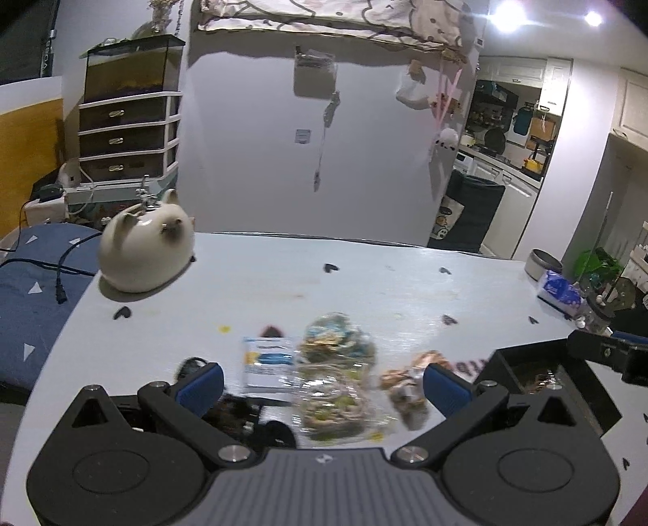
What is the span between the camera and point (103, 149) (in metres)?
0.683

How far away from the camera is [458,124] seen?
1.030m

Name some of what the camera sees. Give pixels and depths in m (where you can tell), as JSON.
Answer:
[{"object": "black box", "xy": [589, 389]}, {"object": "small card packet", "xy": [267, 360], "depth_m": 0.338}, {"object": "tan scrunchie", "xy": [409, 382], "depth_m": 0.317}, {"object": "blue-patterned pouch", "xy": [338, 338], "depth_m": 0.336}]

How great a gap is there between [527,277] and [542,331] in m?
0.247

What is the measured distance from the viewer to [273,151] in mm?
1038

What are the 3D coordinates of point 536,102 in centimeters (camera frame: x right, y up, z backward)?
(201.7, 183.9, -187.5)

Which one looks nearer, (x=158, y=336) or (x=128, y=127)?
(x=158, y=336)

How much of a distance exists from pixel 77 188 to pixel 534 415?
3.772 feet

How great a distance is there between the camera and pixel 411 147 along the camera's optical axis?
108.9cm

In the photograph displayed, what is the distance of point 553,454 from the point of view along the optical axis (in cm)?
4.5

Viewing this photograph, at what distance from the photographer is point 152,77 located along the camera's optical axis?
621 mm

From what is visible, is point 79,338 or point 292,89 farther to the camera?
point 292,89

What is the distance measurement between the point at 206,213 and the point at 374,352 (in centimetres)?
101.7

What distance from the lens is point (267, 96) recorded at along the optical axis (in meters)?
0.898

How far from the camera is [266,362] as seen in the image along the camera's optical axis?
0.335 m

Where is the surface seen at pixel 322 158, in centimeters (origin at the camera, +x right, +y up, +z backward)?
(-0.3, 52.9, -108.4)

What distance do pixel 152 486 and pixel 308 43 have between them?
3.863ft

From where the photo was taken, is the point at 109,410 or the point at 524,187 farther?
the point at 524,187
